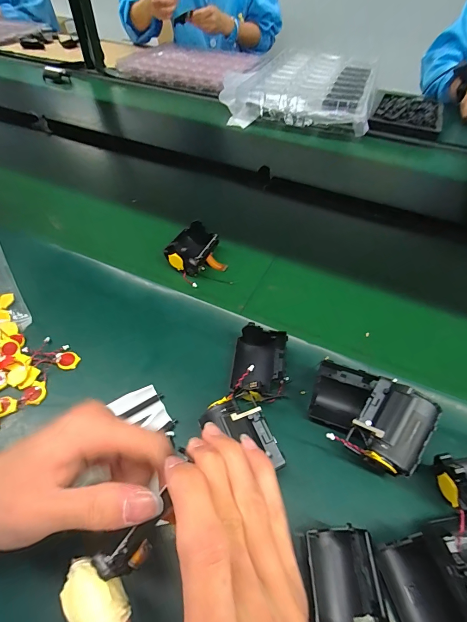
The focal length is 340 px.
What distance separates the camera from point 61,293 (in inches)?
16.25

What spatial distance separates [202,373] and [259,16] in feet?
4.07

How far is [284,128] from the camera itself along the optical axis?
76.4 centimetres

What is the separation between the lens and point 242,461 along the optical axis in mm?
189

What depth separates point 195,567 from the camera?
0.13m

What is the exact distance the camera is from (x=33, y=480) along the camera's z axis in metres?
0.17

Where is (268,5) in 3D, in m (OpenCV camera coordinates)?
(0.110, -0.948, 1.059)

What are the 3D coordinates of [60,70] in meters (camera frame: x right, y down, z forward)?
(-0.493, -0.687, 0.974)

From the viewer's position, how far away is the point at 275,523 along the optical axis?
0.17 m

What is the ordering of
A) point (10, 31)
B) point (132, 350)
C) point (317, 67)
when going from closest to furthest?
1. point (132, 350)
2. point (317, 67)
3. point (10, 31)

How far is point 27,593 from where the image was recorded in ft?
0.81

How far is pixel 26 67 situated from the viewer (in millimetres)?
1092

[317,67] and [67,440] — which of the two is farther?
[317,67]

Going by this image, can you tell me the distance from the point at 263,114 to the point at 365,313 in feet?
1.85

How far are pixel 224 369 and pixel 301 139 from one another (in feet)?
2.03

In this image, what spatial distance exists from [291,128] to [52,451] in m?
0.78

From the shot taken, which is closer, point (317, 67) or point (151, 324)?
point (151, 324)

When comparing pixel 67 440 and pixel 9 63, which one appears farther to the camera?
pixel 9 63

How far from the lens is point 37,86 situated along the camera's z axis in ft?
3.18

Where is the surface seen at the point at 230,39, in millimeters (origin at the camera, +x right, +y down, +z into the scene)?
(-11, -867, 1092)

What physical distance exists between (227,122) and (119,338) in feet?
2.04

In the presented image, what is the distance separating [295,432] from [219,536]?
197 mm

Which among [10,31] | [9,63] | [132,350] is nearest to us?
[132,350]
